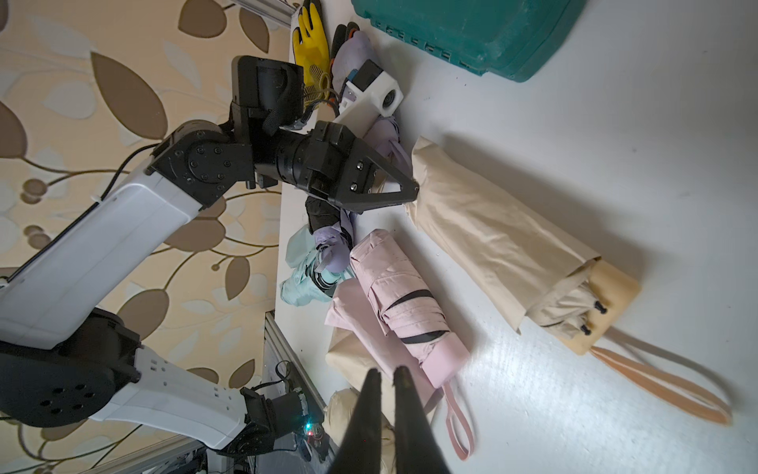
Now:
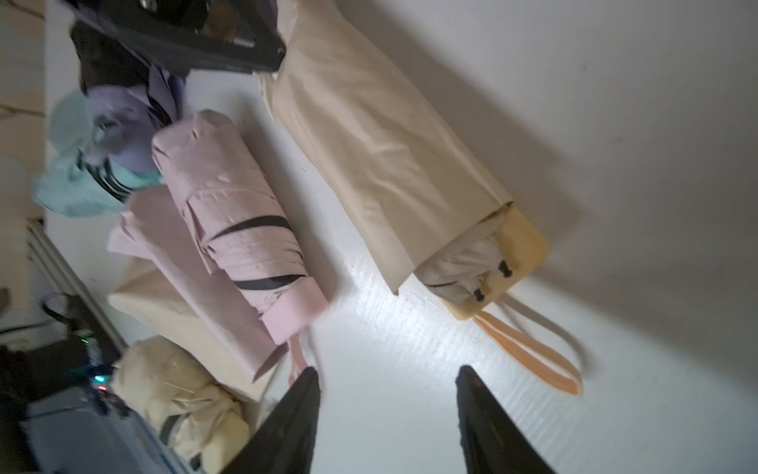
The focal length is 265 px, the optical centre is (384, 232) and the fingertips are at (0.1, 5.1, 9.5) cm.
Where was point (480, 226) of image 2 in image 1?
[570, 279]
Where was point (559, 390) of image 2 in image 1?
[707, 421]
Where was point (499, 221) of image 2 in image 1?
[586, 273]
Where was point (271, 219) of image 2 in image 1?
[421, 291]
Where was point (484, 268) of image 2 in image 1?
[583, 308]
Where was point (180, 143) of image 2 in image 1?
[364, 252]
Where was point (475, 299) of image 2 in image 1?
[583, 334]
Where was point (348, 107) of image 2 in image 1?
[465, 217]
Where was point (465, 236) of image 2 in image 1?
[560, 286]
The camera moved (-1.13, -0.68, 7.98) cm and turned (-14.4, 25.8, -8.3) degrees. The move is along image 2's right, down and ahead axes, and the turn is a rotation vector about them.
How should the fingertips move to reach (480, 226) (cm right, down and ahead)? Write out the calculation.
Match in image 1: (570, 279)
Lens distortion: small
With the camera's turn undone = (570, 279) rotated by (14.4, -25.8, 8.3) degrees = (423, 223)
Disparity in x = 423 - 480 = -57 px
Pixels from centre = 423 - 384 = 39 px
Depth = (focal length * move right - pixels from centre * move ahead) / disparity = (265 * (-1.13) - 39 * 7.98) / (-57) = (-299.45 - 311.22) / (-57) = -610.67 / (-57) = 10.7 cm
Right of the camera = (x - centre x) * depth / focal length = (480 - 384) * 10.7 / 265 = 3.9 cm
Down from the camera = (y - centre y) * depth / focal length = (226 - 232) * 10.7 / 265 = -0.2 cm
Offset = (right, down, depth) - fingertips = (3.9, -0.2, 10.7) - (0.1, 5.1, 9.5) = (3.8, -5.3, 1.2) cm
Between the fingers? no
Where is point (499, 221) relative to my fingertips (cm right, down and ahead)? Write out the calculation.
Match in image 1: (586, 273)
Lens distortion: small
With the camera's turn undone = (586, 273) rotated by (14.4, -25.8, 8.3) degrees = (435, 219)
Disparity in x = 435 - 499 = -64 px
Pixels from centre = 435 - 384 = 51 px
Depth = (focal length * move right - pixels from centre * move ahead) / disparity = (265 * (-1.13) - 51 * 7.98) / (-64) = (-299.45 - 406.98) / (-64) = -706.43 / (-64) = 11.0 cm
Right of the camera = (x - centre x) * depth / focal length = (499 - 384) * 11.0 / 265 = 4.8 cm
Down from the camera = (y - centre y) * depth / focal length = (221 - 232) * 11.0 / 265 = -0.5 cm
Offset = (right, down, depth) - fingertips = (4.8, -0.5, 11.0) - (0.1, 5.1, 9.5) = (4.7, -5.6, 1.5) cm
Between the fingers? no
